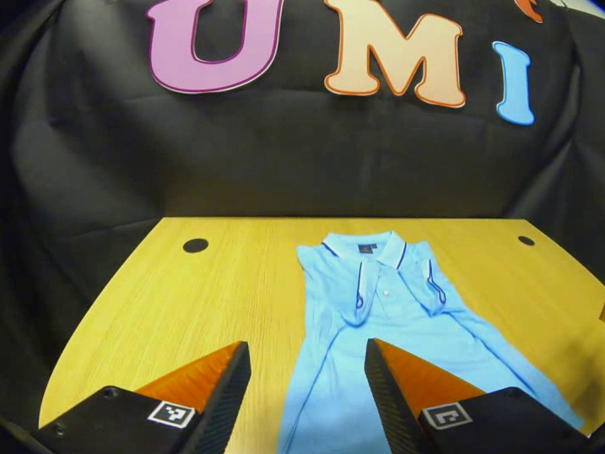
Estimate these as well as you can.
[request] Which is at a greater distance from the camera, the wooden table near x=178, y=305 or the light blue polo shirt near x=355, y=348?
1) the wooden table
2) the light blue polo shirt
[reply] 1) the wooden table
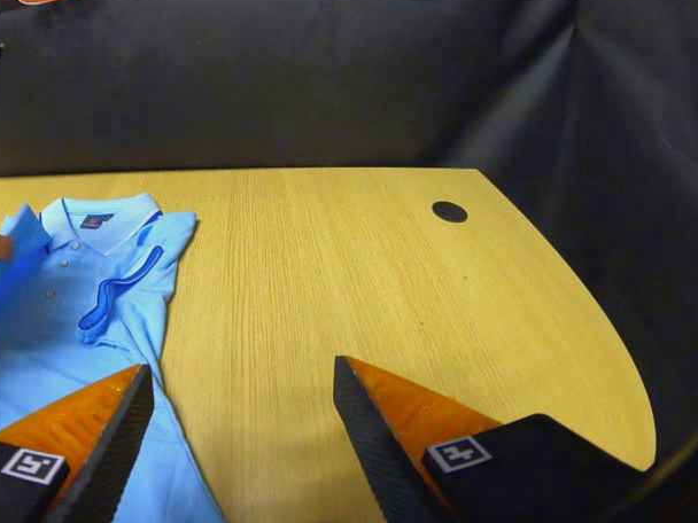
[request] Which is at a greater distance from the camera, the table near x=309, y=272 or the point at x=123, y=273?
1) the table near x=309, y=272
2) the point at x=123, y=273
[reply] 1) the table near x=309, y=272
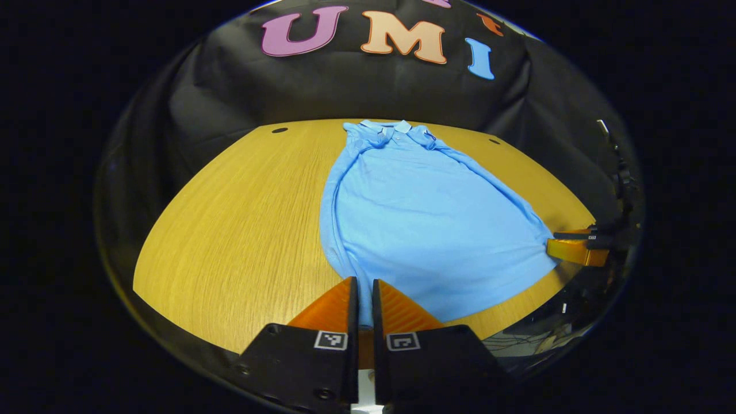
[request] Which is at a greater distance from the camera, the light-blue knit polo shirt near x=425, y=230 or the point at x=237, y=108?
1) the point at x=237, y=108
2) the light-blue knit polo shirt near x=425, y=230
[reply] 1) the point at x=237, y=108
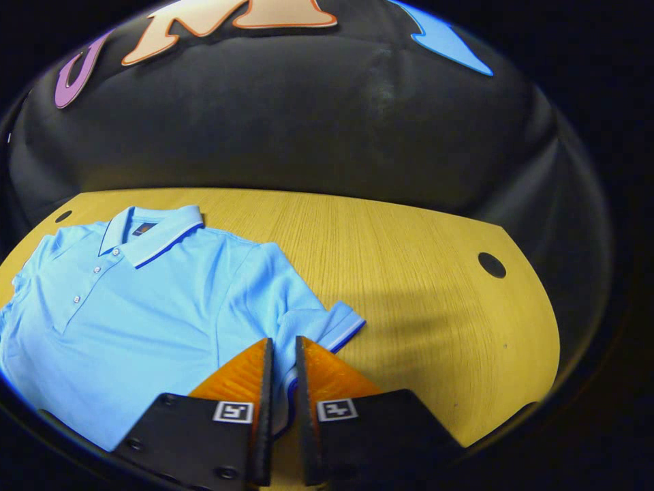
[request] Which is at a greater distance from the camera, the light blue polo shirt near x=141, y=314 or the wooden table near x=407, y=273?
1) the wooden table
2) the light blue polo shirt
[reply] 1) the wooden table
